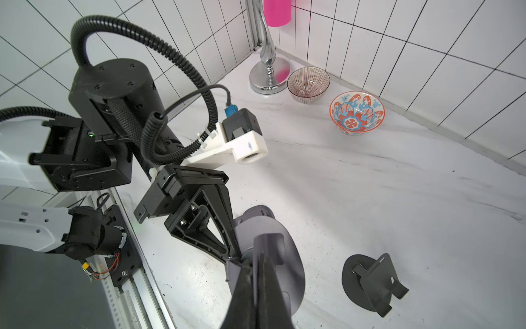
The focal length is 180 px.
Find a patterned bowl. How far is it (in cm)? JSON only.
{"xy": [357, 111], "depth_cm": 49.6}
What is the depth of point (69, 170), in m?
0.203
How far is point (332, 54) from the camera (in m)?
0.570
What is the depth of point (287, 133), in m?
0.529
